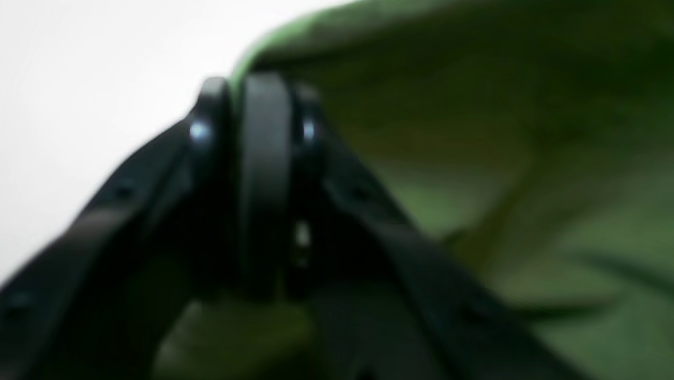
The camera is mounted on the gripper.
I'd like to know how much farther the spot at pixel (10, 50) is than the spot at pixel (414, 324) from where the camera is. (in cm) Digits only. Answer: 21.7
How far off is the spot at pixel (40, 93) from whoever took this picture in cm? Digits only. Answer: 27.4
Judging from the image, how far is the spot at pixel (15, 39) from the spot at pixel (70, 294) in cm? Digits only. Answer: 29.8
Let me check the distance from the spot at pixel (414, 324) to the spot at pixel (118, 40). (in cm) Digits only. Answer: 26.9
